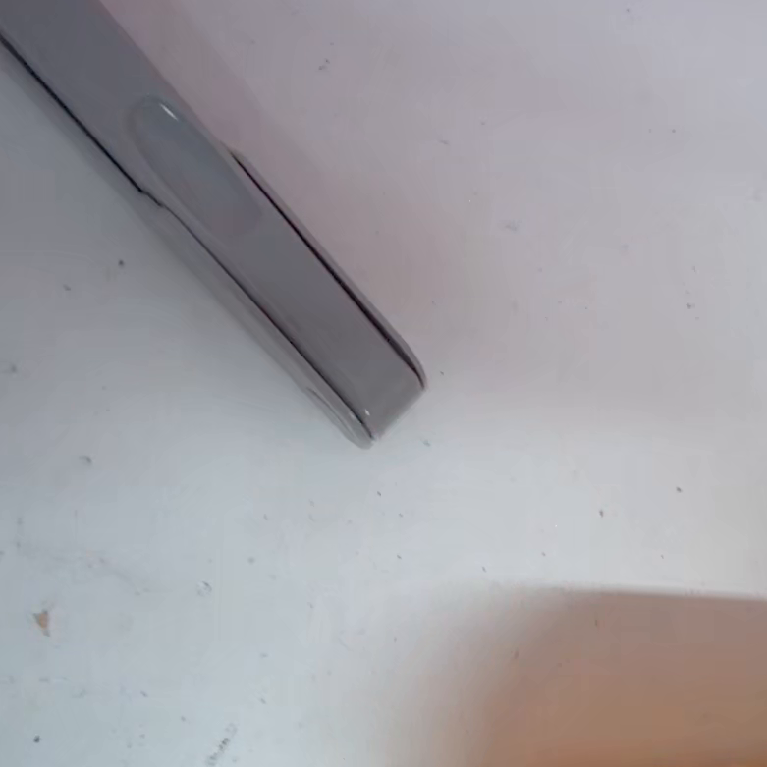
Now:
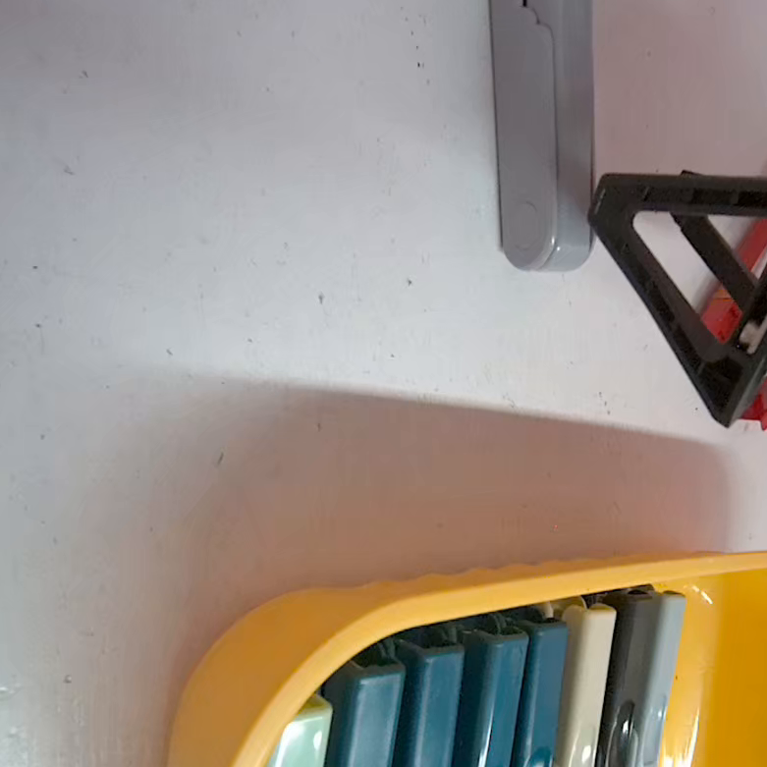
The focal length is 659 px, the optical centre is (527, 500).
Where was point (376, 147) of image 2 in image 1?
[653, 381]
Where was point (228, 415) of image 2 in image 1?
[524, 618]
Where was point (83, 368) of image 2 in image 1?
[425, 586]
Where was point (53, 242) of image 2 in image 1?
[413, 495]
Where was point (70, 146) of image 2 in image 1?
[429, 426]
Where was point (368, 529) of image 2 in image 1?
[638, 719]
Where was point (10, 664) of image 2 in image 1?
out of view
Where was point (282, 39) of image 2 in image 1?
[579, 314]
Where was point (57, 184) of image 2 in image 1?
[419, 453]
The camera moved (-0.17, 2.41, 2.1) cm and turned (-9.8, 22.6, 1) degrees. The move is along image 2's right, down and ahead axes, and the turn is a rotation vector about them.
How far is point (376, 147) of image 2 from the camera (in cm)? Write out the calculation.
Match in image 1: (653, 381)
Lens distortion: small, but non-square pixels can throw off triangulation
Depth by eye ~ 21.8 cm
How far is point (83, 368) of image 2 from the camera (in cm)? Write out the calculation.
Match in image 1: (425, 586)
Lens distortion: small, but non-square pixels can throw off triangulation
Depth by eye ~ 16.8 cm
